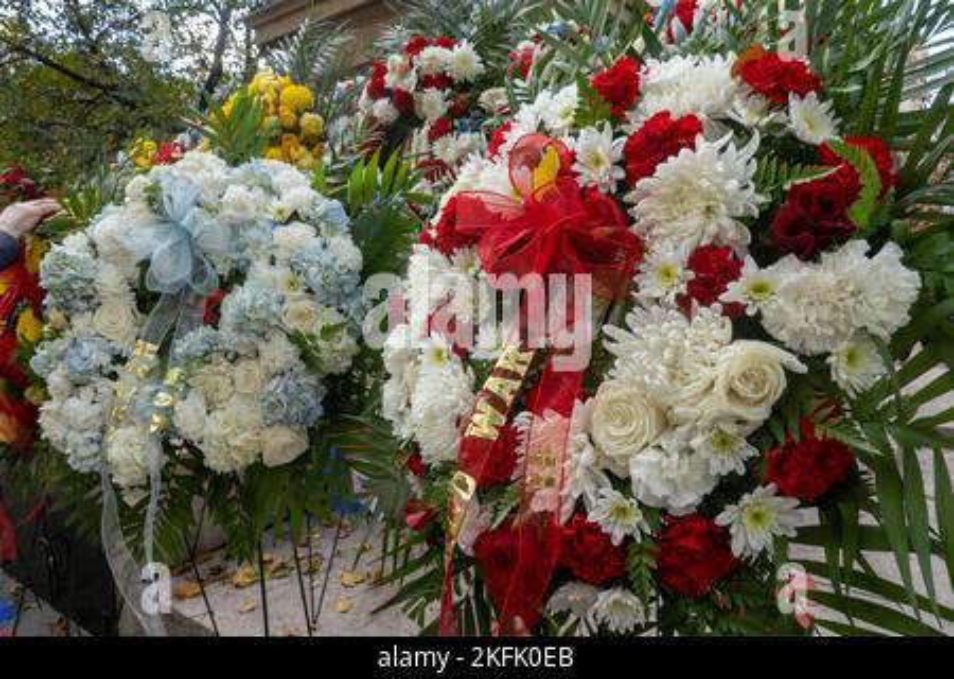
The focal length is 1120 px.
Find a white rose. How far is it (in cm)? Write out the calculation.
Location: (749, 380)
Endpoints: (707, 414), (785, 351)
Size in pixels = sqrt((785 - 707)^2 + (414 - 351)^2) = 100 px
True size ≈ 9.0 cm
Depth = focal length * true size / size in pixels = 1120 * 9.0 / 100 = 100.8 cm
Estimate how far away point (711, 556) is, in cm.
101.8
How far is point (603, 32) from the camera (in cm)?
138.9
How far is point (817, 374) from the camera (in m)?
1.04
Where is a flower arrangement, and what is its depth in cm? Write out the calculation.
Location: (198, 334)
Endpoints: (130, 503), (266, 160)
Size in pixels = sqrt((266 - 130)^2 + (503 - 160)^2) = 369 px
True size ≈ 47.7 cm
Depth = focal length * true size / size in pixels = 1120 * 47.7 / 369 = 144.8 cm
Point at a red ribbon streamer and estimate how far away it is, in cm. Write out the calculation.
Location: (543, 253)
Endpoints: (509, 631), (556, 143)
Size in pixels = sqrt((556 - 509)^2 + (631 - 143)^2) = 490 px
True size ≈ 47.7 cm
Depth = focal length * true size / size in pixels = 1120 * 47.7 / 490 = 109.0 cm
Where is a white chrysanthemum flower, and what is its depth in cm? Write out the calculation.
Location: (840, 298)
Endpoints: (762, 319), (919, 276)
Size in pixels = sqrt((919 - 762)^2 + (319 - 276)^2) = 163 px
True size ≈ 14.7 cm
Depth = focal length * true size / size in pixels = 1120 * 14.7 / 163 = 101.0 cm
